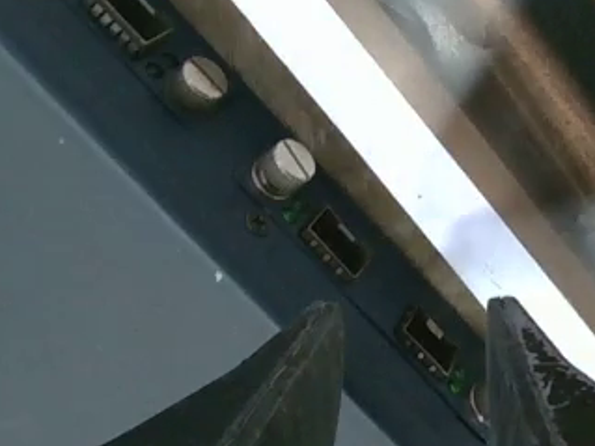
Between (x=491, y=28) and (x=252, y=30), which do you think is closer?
(x=491, y=28)

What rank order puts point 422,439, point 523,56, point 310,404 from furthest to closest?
1. point 422,439
2. point 523,56
3. point 310,404

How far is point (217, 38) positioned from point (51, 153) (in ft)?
0.146

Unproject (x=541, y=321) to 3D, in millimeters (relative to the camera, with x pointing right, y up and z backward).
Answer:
(54, -22, -173)

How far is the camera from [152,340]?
0.580 feet

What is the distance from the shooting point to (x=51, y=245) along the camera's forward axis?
174mm

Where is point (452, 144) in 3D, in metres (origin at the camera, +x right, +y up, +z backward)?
(0.032, 0.016, -0.161)

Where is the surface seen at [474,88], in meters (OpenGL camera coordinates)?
(0.034, 0.026, -0.152)

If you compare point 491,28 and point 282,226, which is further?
point 282,226

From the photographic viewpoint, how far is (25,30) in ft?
0.502

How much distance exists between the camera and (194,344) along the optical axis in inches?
6.73

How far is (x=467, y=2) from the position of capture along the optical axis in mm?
143

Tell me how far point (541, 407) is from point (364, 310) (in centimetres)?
8.3

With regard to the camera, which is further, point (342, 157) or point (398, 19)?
point (342, 157)

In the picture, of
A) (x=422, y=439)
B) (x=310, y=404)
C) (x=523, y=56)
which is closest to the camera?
(x=310, y=404)

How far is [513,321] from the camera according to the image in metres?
0.122

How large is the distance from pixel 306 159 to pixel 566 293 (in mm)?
62

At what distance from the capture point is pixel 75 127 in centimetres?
15.1

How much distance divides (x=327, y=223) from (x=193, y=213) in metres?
0.032

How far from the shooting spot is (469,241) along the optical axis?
17.1 centimetres

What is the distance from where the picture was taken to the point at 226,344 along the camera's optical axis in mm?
166

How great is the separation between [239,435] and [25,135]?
0.304 ft

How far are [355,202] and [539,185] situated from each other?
0.148 feet
